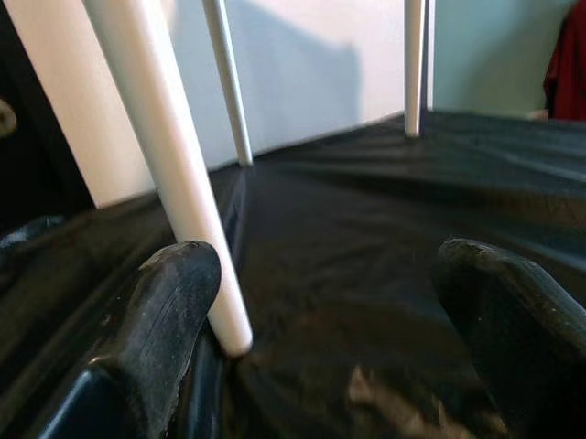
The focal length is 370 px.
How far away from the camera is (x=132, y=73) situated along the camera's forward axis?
0.557 ft

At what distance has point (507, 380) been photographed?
72 millimetres

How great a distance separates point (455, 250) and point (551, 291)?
2.9cm

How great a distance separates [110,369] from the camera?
56mm

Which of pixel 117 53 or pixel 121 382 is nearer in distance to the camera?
pixel 121 382

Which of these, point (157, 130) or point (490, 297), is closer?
point (490, 297)

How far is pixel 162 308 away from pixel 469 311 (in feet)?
0.217

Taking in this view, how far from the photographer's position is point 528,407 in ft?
0.220

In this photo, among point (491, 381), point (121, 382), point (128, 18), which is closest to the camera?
point (121, 382)

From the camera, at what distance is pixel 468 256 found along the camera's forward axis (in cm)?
8.7

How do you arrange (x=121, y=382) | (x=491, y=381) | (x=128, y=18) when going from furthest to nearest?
1. (x=128, y=18)
2. (x=491, y=381)
3. (x=121, y=382)

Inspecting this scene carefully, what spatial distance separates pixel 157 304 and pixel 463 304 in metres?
0.068

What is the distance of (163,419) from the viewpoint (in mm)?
70

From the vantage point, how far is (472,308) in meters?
0.083

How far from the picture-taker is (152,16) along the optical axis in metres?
0.166

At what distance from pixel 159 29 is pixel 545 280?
0.587ft

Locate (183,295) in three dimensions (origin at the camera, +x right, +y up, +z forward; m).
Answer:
(-0.024, -0.016, 0.078)

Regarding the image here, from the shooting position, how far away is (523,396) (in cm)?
6.8

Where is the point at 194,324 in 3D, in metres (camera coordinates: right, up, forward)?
(-0.024, -0.025, 0.087)

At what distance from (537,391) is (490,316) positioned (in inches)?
0.60

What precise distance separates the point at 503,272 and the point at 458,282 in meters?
0.016

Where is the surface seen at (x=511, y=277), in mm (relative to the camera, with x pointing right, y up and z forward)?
(42, -12, 72)
